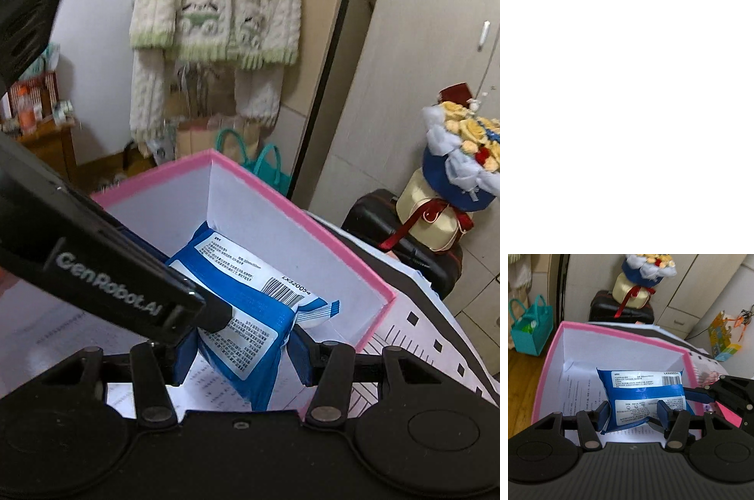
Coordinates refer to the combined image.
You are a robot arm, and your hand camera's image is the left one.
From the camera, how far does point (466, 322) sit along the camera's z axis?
31.34 inches

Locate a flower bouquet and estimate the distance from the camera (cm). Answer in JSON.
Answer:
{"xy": [468, 161], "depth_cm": 40.9}

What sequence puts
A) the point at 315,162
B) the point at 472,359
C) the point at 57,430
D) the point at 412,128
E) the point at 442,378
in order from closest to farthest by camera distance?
the point at 57,430
the point at 442,378
the point at 472,359
the point at 412,128
the point at 315,162

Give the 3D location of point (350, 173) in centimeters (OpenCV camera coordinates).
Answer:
(33.2, -25.5, 89.1)

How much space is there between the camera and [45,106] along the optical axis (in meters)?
0.81

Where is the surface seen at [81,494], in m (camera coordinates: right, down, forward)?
(-0.029, 0.041, 0.029)

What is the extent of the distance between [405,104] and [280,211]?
701mm

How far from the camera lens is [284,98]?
1048mm

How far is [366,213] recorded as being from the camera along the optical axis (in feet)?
2.33

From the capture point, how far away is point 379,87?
2.225 feet

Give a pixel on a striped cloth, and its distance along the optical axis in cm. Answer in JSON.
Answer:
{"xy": [430, 335], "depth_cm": 30.7}

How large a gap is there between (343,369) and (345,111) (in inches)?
35.31

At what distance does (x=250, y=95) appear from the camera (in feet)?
3.31

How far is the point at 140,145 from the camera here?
138.0cm

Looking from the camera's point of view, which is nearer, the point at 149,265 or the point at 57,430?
the point at 57,430

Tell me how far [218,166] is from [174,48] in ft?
2.23

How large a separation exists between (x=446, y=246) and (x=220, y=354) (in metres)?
0.68

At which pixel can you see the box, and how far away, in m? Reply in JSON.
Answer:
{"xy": [322, 239], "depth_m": 0.215}

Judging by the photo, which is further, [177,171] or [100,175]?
[100,175]

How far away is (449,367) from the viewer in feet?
0.92
